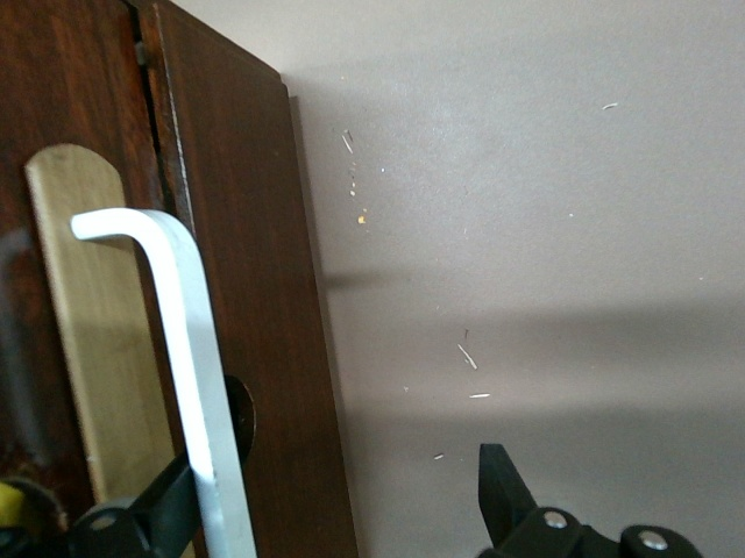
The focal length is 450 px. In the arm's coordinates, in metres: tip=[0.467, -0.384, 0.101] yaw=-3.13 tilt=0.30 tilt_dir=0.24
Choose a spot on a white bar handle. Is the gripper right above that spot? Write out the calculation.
White bar handle: pixel (175, 336)
Spot straight below the gripper: (412, 360)
Error right in the picture ≈ -0.031 m
Error up in the picture ≈ 0.054 m
Picture right, in the arm's axes = (cos(yaw), sin(yaw)) = (cos(-3.13), sin(-3.13)) = (-1.000, -0.012)
Picture up, in the arm's axes = (-sin(yaw), cos(yaw)) = (0.012, -1.000)
Move = error right · picture right + error up · picture up = -0.031 · (-1.000, -0.012) + 0.054 · (0.012, -1.000) = (0.032, -0.054) m
New position = tip + move = (0.467, -0.384) + (0.032, -0.054) = (0.499, -0.438) m
Length of the move = √(0.032² + (-0.054)²) = 0.063 m
Lined up (within 0.02 m)? 0.063 ≥ 0.02, so no
